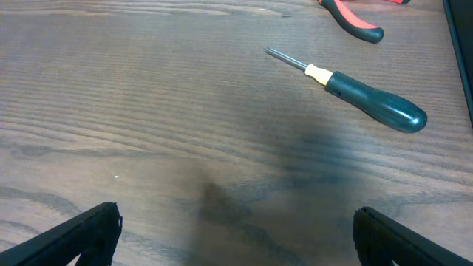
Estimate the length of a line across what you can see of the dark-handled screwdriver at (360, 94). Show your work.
Physical size: about 15.0 cm
Edge pixels: (267, 48), (424, 126)
Size in pixels = sqrt((424 - 267)^2 + (126 - 48)^2) = 175 px
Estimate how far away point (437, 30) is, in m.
0.227
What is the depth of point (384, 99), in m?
0.182
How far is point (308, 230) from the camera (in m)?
0.162
